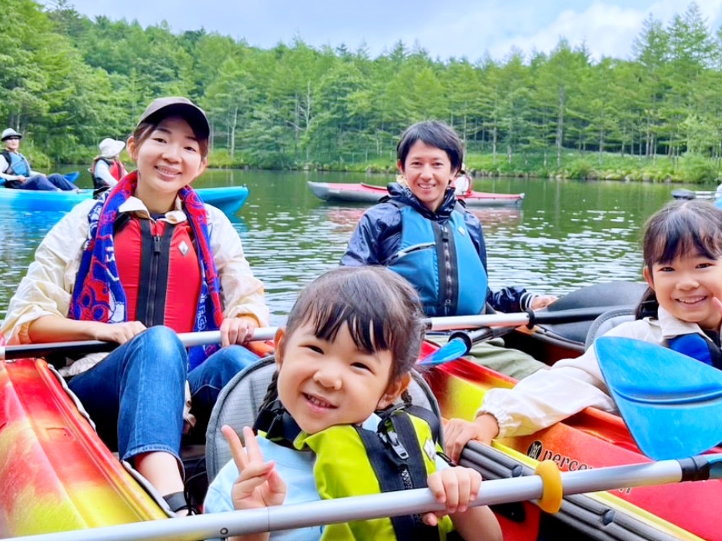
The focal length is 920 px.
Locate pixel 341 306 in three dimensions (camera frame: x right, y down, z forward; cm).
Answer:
(-4, 7, 177)

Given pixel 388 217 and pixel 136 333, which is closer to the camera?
pixel 136 333

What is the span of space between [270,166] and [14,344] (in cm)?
5844

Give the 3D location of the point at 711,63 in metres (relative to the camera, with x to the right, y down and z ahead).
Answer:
(19.97, -11.80, 51.45)

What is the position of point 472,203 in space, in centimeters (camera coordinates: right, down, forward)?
(271, -164, 2233)

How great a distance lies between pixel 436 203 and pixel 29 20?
44.5 m

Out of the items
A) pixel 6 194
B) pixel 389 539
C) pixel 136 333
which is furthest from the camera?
pixel 6 194

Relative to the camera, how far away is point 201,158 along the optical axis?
3.53 meters

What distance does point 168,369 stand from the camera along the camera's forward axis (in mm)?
2836

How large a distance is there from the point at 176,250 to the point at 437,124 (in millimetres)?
1607

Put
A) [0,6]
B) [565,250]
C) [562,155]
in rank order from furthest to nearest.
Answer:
1. [562,155]
2. [0,6]
3. [565,250]

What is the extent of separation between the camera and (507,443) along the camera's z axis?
10.7ft

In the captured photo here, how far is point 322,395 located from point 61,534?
541mm

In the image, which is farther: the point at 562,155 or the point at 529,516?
the point at 562,155

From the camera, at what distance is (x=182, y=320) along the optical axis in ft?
11.9

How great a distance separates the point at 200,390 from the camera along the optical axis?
3.40 meters

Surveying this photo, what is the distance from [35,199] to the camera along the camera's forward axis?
54.4 feet

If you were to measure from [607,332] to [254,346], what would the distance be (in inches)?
56.7

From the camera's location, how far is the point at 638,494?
2811 millimetres

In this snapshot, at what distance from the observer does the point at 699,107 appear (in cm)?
4774

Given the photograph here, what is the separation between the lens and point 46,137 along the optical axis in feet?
153

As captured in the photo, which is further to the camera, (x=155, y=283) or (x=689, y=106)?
(x=689, y=106)

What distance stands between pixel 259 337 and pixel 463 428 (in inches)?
43.5
